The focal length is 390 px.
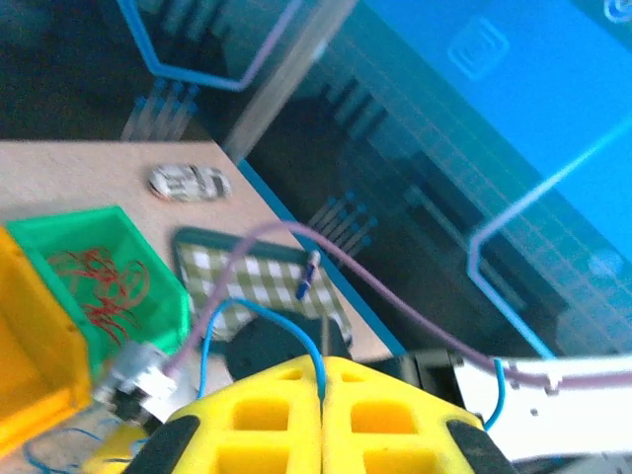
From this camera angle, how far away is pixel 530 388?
0.256m

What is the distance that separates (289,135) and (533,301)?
1.899 feet

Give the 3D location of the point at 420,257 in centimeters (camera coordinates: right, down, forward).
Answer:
(20.4, 4.1, 75.3)

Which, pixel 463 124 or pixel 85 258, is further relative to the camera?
pixel 463 124

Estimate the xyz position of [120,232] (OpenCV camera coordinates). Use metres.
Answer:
(-0.231, -0.005, 0.452)

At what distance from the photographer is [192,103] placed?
0.706m

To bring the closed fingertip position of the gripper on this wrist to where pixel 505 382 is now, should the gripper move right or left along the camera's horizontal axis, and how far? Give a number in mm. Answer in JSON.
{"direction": "right", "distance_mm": 127}

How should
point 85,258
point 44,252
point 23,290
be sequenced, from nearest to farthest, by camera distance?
point 23,290 → point 44,252 → point 85,258

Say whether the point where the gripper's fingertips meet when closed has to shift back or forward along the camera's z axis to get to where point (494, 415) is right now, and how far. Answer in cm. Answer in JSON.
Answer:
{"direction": "forward", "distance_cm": 14.8}

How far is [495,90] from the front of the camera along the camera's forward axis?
635mm

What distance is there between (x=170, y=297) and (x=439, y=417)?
0.421m

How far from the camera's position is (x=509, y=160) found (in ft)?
2.121

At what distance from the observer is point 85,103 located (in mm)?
551

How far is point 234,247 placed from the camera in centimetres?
64.0

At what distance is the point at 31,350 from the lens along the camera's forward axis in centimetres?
35.9

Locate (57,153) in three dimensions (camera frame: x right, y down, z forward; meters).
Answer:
(-0.376, -0.121, 0.555)

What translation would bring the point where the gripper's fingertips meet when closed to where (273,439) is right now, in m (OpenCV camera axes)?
(-0.008, -0.003, -0.035)

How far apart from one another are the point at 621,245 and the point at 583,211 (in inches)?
2.93

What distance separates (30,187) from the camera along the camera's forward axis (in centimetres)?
49.0

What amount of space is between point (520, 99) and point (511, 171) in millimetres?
116

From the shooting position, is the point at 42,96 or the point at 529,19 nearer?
the point at 42,96

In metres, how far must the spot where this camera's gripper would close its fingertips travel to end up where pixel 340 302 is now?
0.674

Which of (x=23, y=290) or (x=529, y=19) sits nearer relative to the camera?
(x=23, y=290)

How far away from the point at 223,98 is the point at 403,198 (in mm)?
405

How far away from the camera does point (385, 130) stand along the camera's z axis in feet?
2.421

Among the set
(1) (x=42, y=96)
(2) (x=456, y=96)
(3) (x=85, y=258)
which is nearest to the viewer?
(3) (x=85, y=258)

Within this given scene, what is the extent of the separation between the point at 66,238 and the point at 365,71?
0.580m
